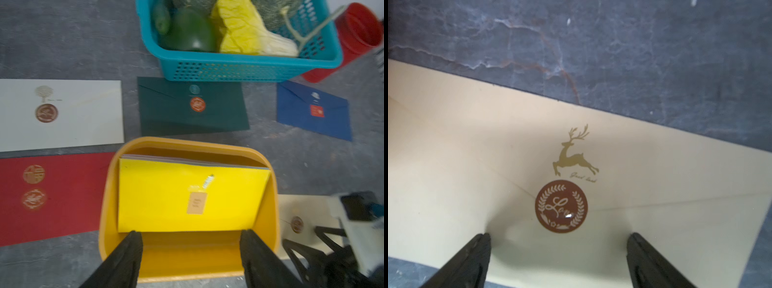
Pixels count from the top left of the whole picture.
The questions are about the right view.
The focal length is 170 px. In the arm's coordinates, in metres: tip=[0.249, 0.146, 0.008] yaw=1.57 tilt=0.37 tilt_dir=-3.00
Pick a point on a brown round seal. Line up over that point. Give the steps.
Brown round seal: at (561, 206)
Spot straight below the gripper: (559, 238)
Gap right in the picture ≈ 0.001 m
Gap up in the picture ≈ 0.018 m
Picture right, in the arm's axes = (cos(yaw), sin(yaw)) = (cos(1.57), sin(1.57)) = (0.001, 1.000)
Picture up, in the arm's axes = (-sin(yaw), cos(yaw)) = (-1.000, 0.001)
Move = gap right × picture right + gap up × picture up = 0.001 × (0.001, 1.000) + 0.018 × (-1.000, 0.001) = (-0.018, 0.001) m
Target = tip + move = (0.249, 0.146) + (-0.018, 0.001) = (0.231, 0.147) m
Distance to move = √((-0.018)² + 0.001²) = 0.018 m
Lined up before moving (within 0.02 m)? 0.018 < 0.02, so yes
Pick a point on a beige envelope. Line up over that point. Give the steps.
Beige envelope: at (453, 167)
Spot straight below the gripper: (559, 238)
Gap right in the picture ≈ -0.062 m
Gap up in the picture ≈ 0.039 m
Picture right, in the arm's axes = (cos(yaw), sin(yaw)) = (cos(1.57), sin(1.57)) = (0.001, 1.000)
Picture up, in the arm's axes = (-sin(yaw), cos(yaw)) = (-1.000, 0.001)
Move = gap right × picture right + gap up × picture up = -0.062 × (0.001, 1.000) + 0.039 × (-1.000, 0.001) = (-0.039, -0.062) m
Target = tip + move = (0.249, 0.146) + (-0.039, -0.062) = (0.210, 0.084) m
Distance to move = √((-0.039)² + (-0.062)²) = 0.073 m
Lined up before moving (within 0.02 m)? 0.073 ≥ 0.02, so no
